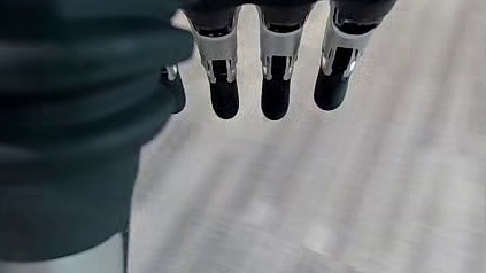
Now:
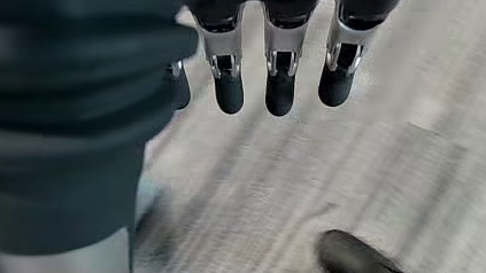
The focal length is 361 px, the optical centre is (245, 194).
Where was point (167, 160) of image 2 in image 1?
out of view
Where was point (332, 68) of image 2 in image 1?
on the gripper
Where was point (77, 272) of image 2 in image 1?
on the gripper
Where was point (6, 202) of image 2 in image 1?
on the gripper
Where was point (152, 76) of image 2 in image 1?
on the gripper
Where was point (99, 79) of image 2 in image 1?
on the gripper
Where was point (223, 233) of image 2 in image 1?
out of view
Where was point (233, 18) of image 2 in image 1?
on the gripper
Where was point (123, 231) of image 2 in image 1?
on the gripper
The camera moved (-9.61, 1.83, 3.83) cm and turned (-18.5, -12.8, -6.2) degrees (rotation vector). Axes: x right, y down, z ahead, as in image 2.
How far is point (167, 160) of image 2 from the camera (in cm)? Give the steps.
Same point in image 1: out of view, so can't triangulate
Estimated depth ≈ 60.7 cm
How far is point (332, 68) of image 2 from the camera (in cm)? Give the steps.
Same point in image 1: it moves with the camera, so can't triangulate
Estimated depth ≈ 16.1 cm
